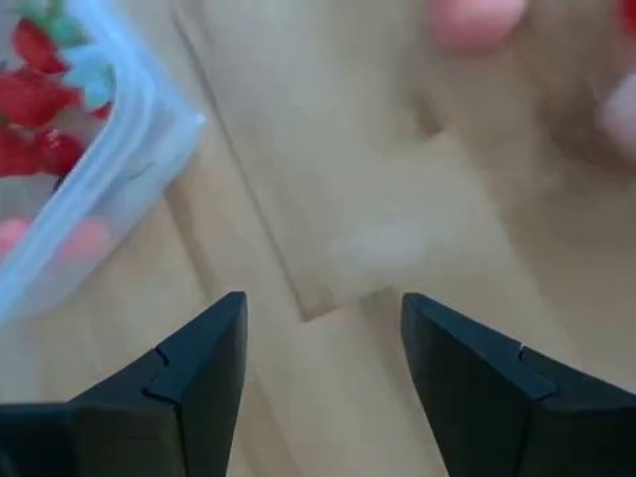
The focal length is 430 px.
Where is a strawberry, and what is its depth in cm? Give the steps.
Location: (29, 98)
Edge pixels: (12, 122), (41, 75)
Apparent size = √((41 - 12)² + (122 - 75)²) = 55 px
Actual size ≈ 3.0 cm
Depth = focal length × actual size / apparent size = 430 × 3.0 / 55 = 23.5 cm
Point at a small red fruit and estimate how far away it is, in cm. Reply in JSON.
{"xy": [33, 44], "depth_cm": 21.5}
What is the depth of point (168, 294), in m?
0.216
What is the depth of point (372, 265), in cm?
17.3
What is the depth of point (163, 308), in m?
0.218
